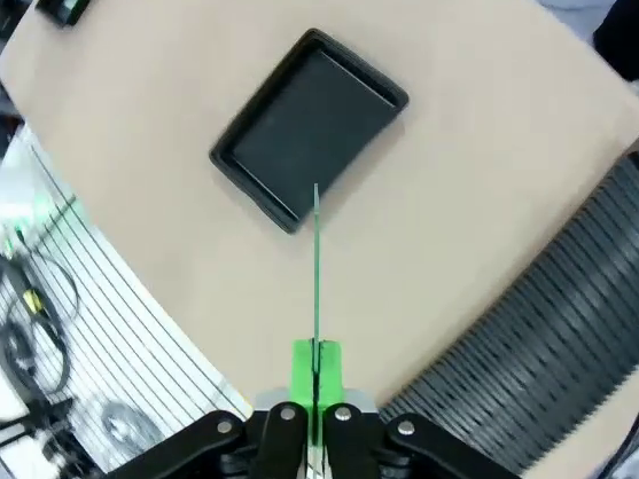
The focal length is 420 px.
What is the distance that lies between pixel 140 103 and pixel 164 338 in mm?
393

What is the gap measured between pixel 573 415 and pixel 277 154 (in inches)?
17.64

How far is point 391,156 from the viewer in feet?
1.415

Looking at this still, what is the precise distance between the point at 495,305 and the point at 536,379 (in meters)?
0.097

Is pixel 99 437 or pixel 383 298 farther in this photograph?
pixel 99 437

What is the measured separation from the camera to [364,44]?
1.418 ft

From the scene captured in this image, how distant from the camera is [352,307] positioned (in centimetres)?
44.7

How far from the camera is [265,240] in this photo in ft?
1.543

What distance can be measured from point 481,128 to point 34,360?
1.005 metres

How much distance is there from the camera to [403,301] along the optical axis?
0.433m

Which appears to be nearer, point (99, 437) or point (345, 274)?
point (345, 274)

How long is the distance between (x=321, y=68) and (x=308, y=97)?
39 millimetres

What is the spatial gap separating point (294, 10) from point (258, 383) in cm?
46.0

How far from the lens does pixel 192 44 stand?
48.6 centimetres

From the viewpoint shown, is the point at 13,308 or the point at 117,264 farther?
the point at 13,308

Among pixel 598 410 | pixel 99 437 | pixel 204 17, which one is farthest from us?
pixel 99 437

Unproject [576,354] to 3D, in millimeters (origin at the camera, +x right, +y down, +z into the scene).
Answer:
(273, 120, 364)

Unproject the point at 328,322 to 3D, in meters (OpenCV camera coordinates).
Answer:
(0.010, 0.093, 0.455)

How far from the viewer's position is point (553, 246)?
372 millimetres

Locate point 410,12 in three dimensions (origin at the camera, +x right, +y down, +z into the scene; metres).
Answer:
(0.105, -0.263, 0.416)

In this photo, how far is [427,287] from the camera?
16.80 inches

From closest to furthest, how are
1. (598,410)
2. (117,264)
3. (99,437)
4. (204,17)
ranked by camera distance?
(598,410)
(204,17)
(117,264)
(99,437)

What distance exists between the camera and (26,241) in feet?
2.440
